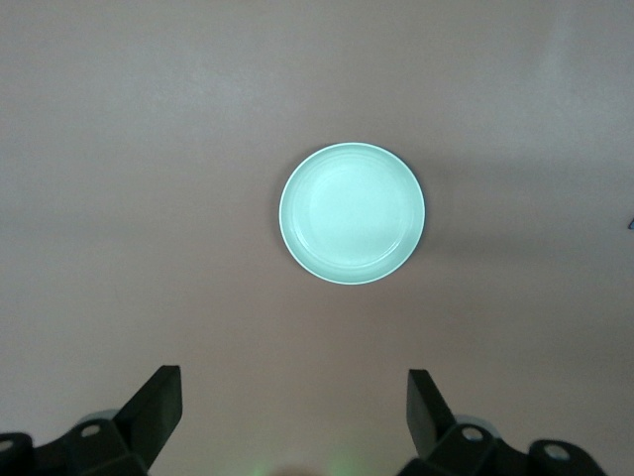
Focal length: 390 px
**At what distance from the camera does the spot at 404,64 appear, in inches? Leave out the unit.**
19.7

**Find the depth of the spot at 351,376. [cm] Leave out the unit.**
63.2

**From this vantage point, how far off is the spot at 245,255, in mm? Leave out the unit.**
580

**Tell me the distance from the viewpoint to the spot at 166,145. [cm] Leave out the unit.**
53.8

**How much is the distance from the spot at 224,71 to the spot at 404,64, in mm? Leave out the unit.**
238

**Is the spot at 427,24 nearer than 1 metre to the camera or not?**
Yes

